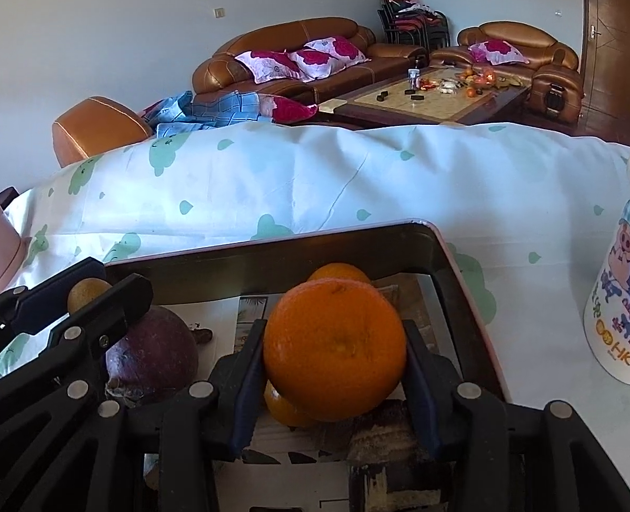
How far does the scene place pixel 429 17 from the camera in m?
2.825

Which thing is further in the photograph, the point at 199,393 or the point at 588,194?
the point at 588,194

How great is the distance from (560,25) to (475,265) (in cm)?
404.4

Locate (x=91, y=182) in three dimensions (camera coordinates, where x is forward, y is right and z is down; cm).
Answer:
(28.1, -24.2, -7.6)

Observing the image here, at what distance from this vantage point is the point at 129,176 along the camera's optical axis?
10.38 inches

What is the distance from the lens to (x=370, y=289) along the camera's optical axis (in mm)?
103

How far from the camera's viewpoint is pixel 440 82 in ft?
5.071

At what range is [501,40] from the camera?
2368 millimetres

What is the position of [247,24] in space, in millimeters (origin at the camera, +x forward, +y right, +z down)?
(2311, -638, -2057)

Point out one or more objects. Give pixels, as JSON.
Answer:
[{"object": "held orange", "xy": [282, 403]}]

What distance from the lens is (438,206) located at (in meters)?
0.186

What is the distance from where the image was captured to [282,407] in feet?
0.378

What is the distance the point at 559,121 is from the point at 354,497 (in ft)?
10.333

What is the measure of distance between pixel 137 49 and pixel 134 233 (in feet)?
8.110

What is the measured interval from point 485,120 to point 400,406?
145.3 centimetres

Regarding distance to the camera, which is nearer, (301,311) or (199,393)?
(199,393)

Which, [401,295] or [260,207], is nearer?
[401,295]

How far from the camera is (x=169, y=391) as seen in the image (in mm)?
121
